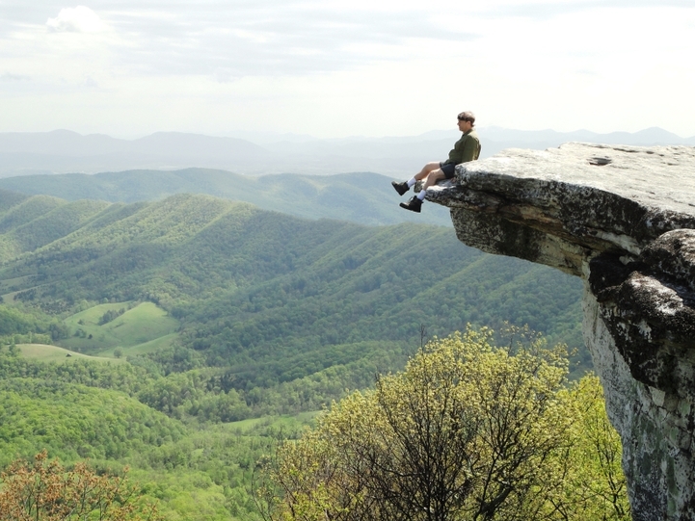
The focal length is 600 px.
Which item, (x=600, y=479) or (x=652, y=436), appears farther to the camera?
(x=600, y=479)

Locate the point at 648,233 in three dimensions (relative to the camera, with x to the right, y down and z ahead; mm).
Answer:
(5218, -468, 10515)

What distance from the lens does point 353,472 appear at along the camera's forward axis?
22.1 metres

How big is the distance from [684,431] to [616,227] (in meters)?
3.78

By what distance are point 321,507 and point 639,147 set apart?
13.7 metres

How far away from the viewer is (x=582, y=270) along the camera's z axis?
1420 cm

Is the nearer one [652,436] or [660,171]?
[652,436]

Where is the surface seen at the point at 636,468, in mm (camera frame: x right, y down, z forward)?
(5366, 3864, 11260)

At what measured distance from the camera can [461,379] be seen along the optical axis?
72.3 ft

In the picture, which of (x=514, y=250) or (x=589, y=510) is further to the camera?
(x=589, y=510)

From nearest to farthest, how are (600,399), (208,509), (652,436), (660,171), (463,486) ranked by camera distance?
(652,436)
(660,171)
(463,486)
(600,399)
(208,509)

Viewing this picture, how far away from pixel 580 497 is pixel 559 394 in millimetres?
4746

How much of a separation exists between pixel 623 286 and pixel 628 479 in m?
4.40

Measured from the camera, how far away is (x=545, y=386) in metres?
20.8

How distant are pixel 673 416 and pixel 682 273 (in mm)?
2483

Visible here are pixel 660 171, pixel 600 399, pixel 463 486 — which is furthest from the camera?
pixel 600 399

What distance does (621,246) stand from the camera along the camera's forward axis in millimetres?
11374

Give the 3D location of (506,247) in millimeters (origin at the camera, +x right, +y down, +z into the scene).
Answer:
(3964, -312, 15073)

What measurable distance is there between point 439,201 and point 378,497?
9782 mm

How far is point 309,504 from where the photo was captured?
1744 centimetres

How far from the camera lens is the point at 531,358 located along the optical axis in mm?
21208

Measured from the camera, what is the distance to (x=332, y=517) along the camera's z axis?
61.8ft

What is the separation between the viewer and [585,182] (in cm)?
1197
